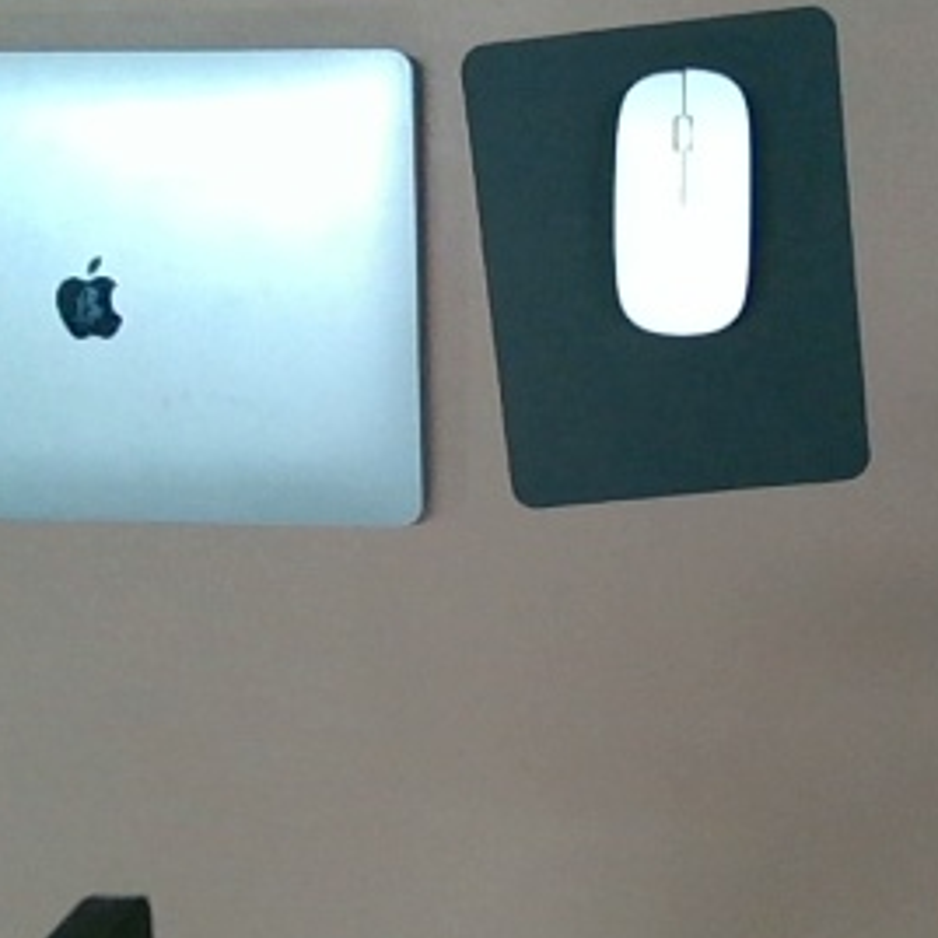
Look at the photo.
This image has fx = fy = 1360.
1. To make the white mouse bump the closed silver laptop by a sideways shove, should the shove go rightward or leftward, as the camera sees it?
leftward
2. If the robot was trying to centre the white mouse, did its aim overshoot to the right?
no
